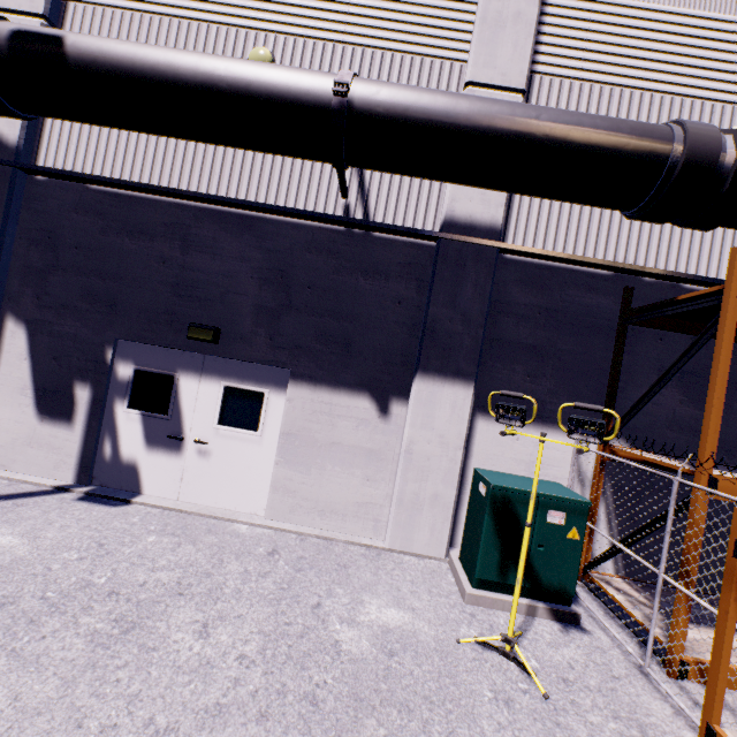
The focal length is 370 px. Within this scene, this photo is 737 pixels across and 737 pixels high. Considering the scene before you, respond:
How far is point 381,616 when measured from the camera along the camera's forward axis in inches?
165

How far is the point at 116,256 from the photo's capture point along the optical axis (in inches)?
244

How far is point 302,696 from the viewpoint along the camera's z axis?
3012 millimetres

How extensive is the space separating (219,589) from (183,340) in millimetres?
3826

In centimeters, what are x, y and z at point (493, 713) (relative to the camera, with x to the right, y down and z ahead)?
(107, 297, 317)

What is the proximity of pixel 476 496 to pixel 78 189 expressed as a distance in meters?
8.14

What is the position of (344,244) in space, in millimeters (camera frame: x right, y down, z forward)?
(-392, -2058, 6125)

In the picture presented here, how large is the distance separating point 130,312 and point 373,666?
6.13 meters

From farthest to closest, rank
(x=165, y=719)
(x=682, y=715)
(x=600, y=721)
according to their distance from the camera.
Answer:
1. (x=682, y=715)
2. (x=600, y=721)
3. (x=165, y=719)

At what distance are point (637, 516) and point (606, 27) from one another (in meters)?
8.07

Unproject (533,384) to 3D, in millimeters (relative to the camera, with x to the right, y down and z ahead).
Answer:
(2698, 254, 6016)

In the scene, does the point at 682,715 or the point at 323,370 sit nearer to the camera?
the point at 682,715

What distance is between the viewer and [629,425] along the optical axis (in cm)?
597

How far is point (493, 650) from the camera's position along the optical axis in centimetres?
388

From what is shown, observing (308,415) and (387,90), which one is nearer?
(387,90)

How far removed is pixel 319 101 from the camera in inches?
180

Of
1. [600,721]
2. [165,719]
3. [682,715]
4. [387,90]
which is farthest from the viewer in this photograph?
[387,90]

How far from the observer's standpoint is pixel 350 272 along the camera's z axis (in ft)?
20.1

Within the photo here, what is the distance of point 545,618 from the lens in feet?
15.4

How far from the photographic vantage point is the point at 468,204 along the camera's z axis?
5.89m

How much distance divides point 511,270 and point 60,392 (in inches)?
306

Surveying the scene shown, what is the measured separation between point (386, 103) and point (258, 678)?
243 inches

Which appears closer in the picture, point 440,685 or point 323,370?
point 440,685
